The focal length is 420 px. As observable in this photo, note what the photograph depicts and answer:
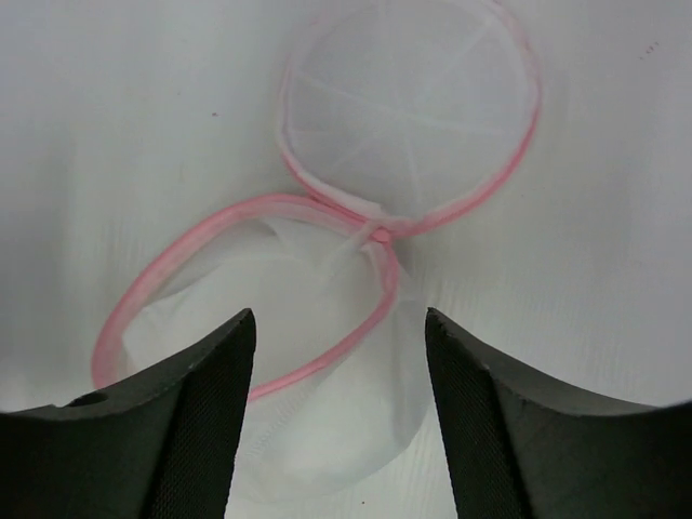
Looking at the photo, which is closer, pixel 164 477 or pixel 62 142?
pixel 164 477

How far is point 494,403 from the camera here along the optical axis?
83 millimetres

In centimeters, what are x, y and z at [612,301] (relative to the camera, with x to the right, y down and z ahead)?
(17.4, 2.6, 27.2)

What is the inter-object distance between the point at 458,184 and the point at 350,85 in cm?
9.6

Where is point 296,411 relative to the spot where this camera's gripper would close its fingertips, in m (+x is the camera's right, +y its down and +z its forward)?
(-0.025, 0.064, 0.089)

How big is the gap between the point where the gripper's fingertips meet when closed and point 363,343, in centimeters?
9.3

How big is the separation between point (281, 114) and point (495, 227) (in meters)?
0.160

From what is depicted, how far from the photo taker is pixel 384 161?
0.910 feet

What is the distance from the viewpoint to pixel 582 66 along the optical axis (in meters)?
0.263

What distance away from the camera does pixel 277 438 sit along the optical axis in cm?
24.0

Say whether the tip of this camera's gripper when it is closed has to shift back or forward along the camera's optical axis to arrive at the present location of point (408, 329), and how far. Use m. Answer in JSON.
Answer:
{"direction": "forward", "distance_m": 0.094}

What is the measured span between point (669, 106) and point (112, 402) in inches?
13.01

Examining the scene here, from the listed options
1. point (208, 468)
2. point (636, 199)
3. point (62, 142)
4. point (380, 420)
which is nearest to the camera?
point (208, 468)

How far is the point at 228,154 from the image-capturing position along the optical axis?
0.286m

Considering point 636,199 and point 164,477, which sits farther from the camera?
point 636,199

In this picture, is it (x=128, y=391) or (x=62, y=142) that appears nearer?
(x=128, y=391)

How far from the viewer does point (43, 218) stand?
0.300 metres

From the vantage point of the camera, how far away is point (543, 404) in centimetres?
6.9

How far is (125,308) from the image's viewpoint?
0.979 feet

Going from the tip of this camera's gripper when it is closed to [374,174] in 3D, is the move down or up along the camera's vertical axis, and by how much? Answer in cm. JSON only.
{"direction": "up", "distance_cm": 7.7}

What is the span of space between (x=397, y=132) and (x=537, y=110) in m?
0.090

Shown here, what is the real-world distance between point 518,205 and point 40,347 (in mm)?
351

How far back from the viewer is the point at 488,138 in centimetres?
27.1

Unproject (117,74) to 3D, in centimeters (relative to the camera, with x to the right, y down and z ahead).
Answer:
(-15.7, -12.9, 28.9)

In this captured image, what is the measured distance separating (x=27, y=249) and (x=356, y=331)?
0.818 ft

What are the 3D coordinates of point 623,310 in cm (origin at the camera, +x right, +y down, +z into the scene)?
(18.1, 3.3, 27.2)

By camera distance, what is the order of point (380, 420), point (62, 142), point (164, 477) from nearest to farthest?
point (164, 477) → point (380, 420) → point (62, 142)
